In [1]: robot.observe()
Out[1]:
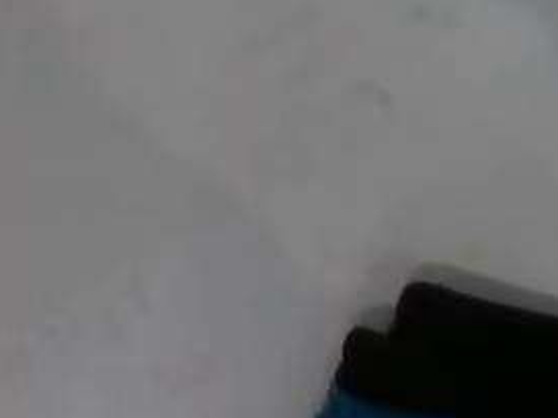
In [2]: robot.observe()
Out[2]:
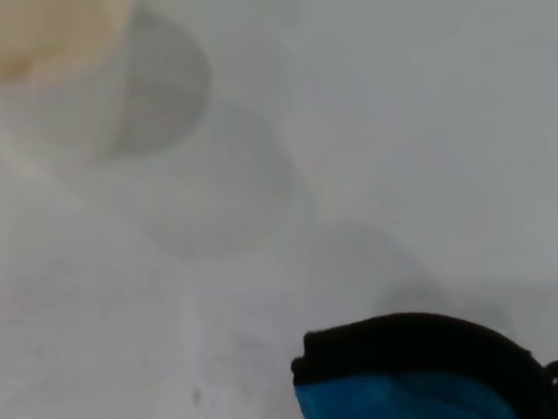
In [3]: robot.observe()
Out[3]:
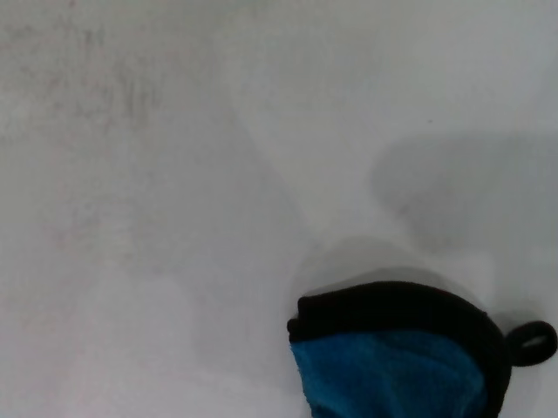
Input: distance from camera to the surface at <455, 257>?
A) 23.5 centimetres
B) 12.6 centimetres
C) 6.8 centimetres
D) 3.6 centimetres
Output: A
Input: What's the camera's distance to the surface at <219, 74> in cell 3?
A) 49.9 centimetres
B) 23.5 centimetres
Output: B
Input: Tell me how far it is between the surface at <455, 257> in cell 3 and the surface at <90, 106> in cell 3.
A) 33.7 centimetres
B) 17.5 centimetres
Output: B
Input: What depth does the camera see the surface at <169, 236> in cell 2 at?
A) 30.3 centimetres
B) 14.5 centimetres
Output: A
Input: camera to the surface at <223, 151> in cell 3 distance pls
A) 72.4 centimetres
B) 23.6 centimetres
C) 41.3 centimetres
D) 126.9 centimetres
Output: B
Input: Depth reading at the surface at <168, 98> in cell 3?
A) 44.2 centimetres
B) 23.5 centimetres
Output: B
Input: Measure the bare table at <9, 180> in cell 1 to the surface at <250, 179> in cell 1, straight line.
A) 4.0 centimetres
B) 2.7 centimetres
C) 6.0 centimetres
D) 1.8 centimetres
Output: A
